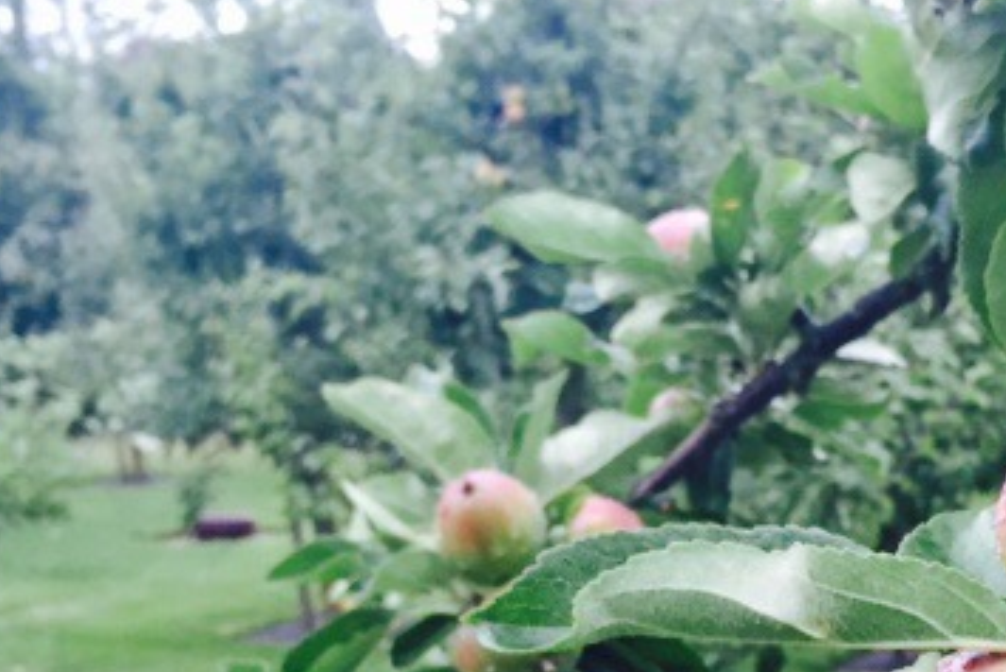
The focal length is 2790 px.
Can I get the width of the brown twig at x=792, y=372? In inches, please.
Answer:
0.5 in
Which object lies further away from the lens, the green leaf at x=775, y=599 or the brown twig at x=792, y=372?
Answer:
the brown twig
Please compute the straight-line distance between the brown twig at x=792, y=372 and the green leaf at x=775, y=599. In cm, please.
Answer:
46.9 cm
